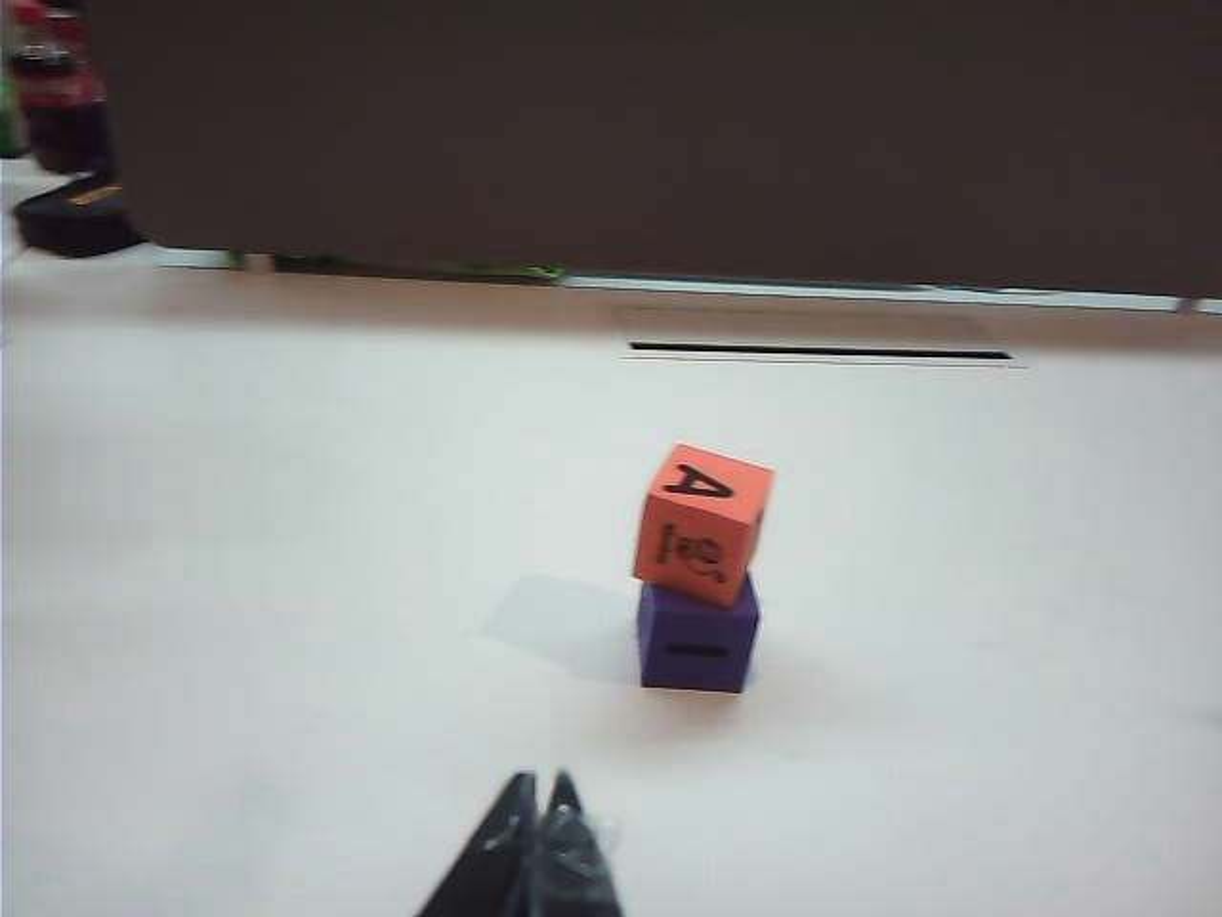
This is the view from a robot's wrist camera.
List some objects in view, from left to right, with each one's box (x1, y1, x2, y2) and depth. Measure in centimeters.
black plastic object: [13, 174, 143, 258]; 75.0 cm
dark brown panel: [92, 0, 1222, 296]; 83.9 cm
orange cube: [634, 445, 773, 608]; 38.6 cm
purple cube: [638, 575, 760, 693]; 40.9 cm

